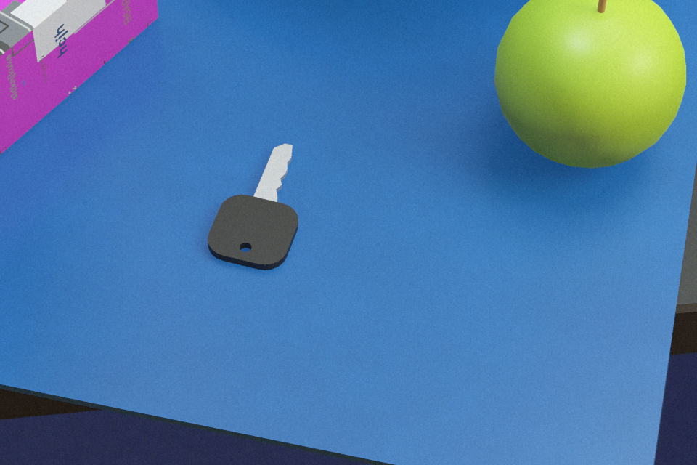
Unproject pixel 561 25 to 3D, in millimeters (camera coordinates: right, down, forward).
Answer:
(68, -66, 597)

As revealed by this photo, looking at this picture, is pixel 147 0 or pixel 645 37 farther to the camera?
pixel 147 0

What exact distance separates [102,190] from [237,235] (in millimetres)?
50

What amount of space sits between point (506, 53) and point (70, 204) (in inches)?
5.98

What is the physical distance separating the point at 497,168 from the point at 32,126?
159 millimetres

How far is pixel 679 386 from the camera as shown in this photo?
5.633 ft

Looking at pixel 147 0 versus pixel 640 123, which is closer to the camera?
pixel 640 123

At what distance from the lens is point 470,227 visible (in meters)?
0.616

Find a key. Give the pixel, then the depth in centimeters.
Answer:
(257, 221), 61.1 centimeters

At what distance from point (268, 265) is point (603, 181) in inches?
4.67

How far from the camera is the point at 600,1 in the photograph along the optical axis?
0.594 metres

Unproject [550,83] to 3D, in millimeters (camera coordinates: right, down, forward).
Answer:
(64, -47, 594)

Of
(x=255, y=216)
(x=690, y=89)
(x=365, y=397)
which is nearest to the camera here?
(x=365, y=397)

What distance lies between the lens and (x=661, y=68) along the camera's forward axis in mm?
597

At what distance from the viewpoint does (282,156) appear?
2.067 ft

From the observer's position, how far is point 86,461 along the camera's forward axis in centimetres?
165.2

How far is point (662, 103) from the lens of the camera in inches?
23.63

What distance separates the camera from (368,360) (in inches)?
22.88
